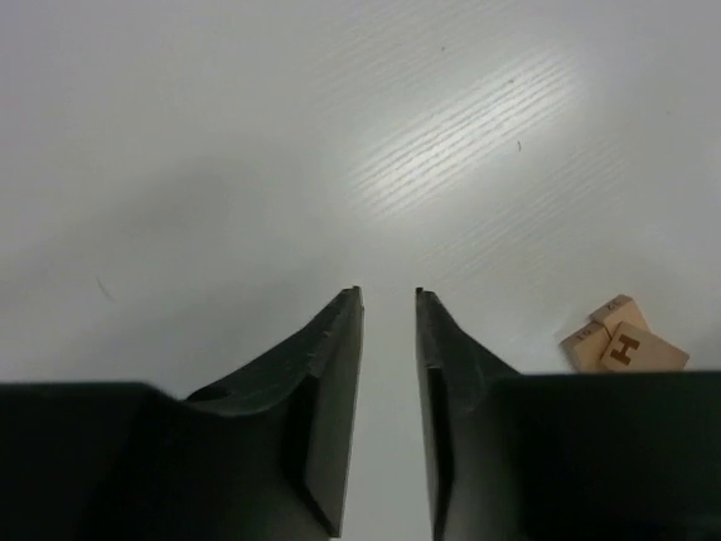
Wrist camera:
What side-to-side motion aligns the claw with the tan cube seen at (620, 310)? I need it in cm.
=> Right: 13.9cm
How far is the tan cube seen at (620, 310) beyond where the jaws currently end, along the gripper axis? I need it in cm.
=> 7.9cm
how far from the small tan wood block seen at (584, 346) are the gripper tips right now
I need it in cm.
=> 19.6cm
